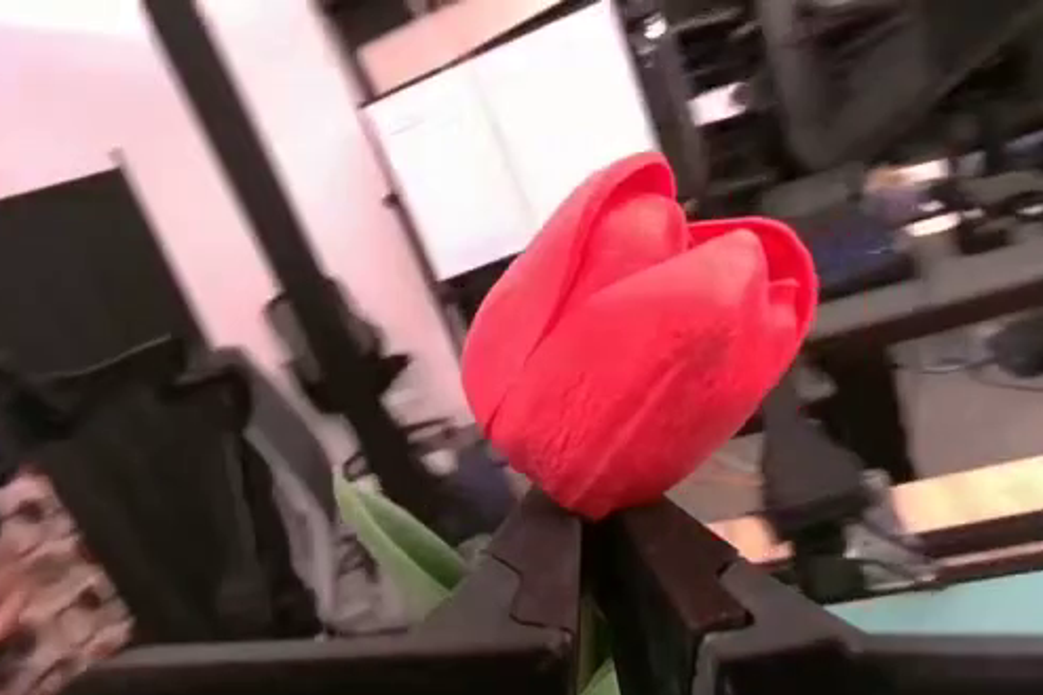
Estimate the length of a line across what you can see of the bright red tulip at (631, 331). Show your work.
Real size ≈ 3.8 cm
Endpoints: (528, 245), (743, 424)
Apparent size = √((743 - 528)² + (424 - 245)²) = 280 px
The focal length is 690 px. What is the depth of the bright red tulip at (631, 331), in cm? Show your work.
Depth = focal length · real size / apparent size = 690 · 3.8 / 280 = 9.4 cm
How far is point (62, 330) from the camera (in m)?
2.090
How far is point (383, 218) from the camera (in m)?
3.401
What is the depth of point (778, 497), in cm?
57.4
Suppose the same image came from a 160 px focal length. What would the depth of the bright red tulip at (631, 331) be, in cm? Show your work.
Depth = focal length · real size / apparent size = 160 · 3.8 / 280 = 2.2 cm
